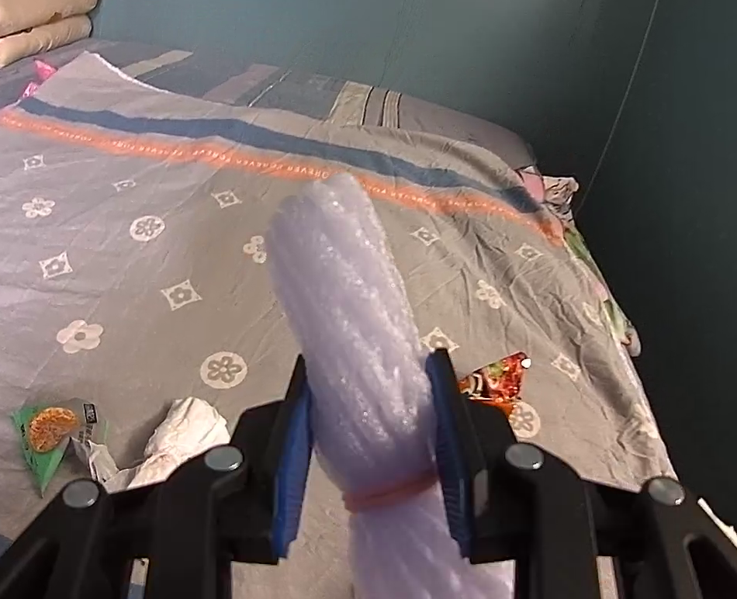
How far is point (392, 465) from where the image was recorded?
0.096 m

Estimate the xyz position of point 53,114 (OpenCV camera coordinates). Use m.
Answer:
(-0.582, -0.322, 0.686)

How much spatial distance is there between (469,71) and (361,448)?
164.1 cm

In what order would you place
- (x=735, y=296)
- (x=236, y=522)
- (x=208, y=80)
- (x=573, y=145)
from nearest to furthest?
(x=236, y=522) < (x=735, y=296) < (x=208, y=80) < (x=573, y=145)

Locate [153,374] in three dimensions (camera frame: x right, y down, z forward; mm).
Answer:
(-193, 71, 397)

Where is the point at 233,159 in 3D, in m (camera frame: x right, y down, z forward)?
(-0.214, -0.219, 0.712)

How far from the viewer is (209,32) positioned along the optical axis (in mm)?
1498

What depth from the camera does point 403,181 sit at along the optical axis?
2.571 ft

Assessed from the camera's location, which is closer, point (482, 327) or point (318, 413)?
point (318, 413)

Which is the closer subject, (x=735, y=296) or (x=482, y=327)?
(x=482, y=327)

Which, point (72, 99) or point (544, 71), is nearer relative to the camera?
point (72, 99)

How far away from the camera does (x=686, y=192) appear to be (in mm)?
1020

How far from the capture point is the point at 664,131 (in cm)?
116.0

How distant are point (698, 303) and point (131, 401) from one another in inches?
43.20

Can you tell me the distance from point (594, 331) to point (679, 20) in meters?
1.255

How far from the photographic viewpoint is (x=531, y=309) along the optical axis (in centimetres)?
58.9

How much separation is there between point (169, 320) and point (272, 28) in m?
1.417

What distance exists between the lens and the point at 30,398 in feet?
1.077

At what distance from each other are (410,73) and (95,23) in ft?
4.355

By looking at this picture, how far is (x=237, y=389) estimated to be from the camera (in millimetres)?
412

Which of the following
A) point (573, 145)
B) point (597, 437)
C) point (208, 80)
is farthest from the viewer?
point (573, 145)

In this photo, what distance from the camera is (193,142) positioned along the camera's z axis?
722 millimetres

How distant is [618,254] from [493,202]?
2.653 feet
